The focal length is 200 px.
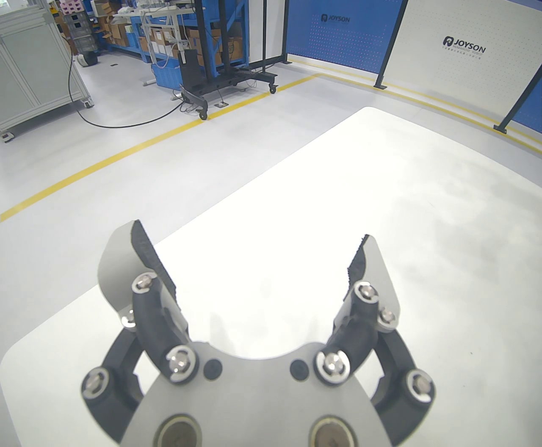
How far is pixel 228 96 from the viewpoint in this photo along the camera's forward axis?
2.228 meters

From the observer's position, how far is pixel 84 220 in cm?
111.9

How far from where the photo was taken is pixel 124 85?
99.87 inches

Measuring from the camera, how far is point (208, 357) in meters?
0.062

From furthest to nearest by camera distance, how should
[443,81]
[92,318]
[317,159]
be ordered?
[443,81] > [317,159] > [92,318]

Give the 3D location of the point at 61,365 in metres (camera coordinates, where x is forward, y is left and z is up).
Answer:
(0.199, 0.215, -0.150)

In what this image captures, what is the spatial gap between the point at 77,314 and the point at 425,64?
11.000 ft

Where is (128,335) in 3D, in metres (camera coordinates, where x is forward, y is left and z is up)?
(0.079, 0.053, -0.044)

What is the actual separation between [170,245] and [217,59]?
286.8cm

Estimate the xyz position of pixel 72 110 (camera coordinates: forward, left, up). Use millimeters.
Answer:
(2097, 2085, 1303)

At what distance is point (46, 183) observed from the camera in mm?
1332

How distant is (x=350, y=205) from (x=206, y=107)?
6.155 ft

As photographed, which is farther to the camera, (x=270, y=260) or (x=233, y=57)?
(x=233, y=57)

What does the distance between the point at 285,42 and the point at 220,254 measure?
12.570ft

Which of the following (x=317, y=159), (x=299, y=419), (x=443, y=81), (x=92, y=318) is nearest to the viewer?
(x=299, y=419)

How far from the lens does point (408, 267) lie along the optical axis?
0.975ft

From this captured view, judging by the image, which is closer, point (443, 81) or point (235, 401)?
point (235, 401)

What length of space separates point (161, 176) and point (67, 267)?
73.9cm

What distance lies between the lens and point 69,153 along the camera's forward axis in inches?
61.10

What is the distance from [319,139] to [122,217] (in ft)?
3.723

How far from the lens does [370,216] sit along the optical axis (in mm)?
359

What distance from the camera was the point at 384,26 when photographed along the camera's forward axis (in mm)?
2056
